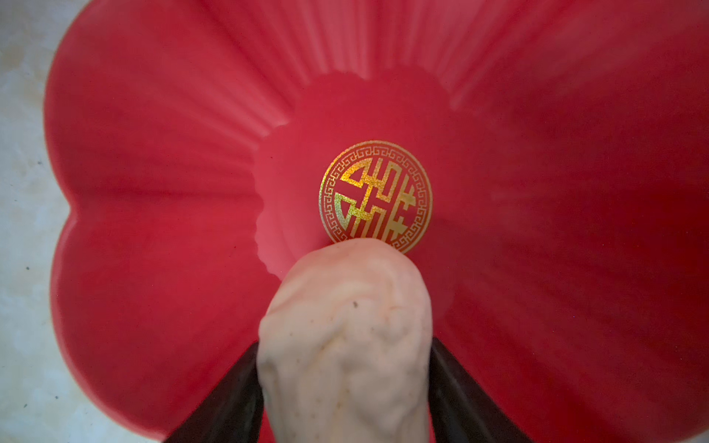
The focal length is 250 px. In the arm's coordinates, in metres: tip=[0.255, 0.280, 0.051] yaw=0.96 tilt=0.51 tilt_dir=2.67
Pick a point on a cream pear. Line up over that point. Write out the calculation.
Cream pear: at (345, 306)
Where the gripper would land: (347, 355)
Gap right in the picture ~ 0.001 m
Gap up in the picture ~ 0.024 m
Picture right, in the arm's axes = (cos(yaw), sin(yaw)) = (cos(0.96), sin(0.96)) = (0.574, 0.819)
Picture up, in the arm's axes = (-sin(yaw), cos(yaw)) = (-0.819, 0.574)
Move = gap right * picture right + gap up * picture up = 0.001 * (0.574, 0.819) + 0.024 * (-0.819, 0.574) = (-0.019, 0.015) m
Goal = tip + move = (0.255, 0.280) + (-0.019, 0.015) = (0.236, 0.295) m
Distance to move = sqrt((-0.019)**2 + 0.015**2) = 0.024 m
Lined up already (within 0.02 m)? 0.024 >= 0.02, so no
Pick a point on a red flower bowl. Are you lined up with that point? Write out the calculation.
Red flower bowl: at (153, 153)
Where the gripper would land: (347, 355)
Gap right in the picture ~ -0.088 m
Gap up in the picture ~ 0.075 m
Picture right, in the arm's axes = (cos(yaw), sin(yaw)) = (cos(0.96), sin(0.96)) = (0.574, 0.819)
Picture up, in the arm's axes = (-sin(yaw), cos(yaw)) = (-0.819, 0.574)
Move = gap right * picture right + gap up * picture up = -0.088 * (0.574, 0.819) + 0.075 * (-0.819, 0.574) = (-0.112, -0.029) m
Goal = tip + move = (0.255, 0.280) + (-0.112, -0.029) = (0.143, 0.251) m
Distance to move = sqrt((-0.112)**2 + (-0.029)**2) = 0.116 m
Lined up (within 0.02 m)? 0.116 >= 0.02, so no
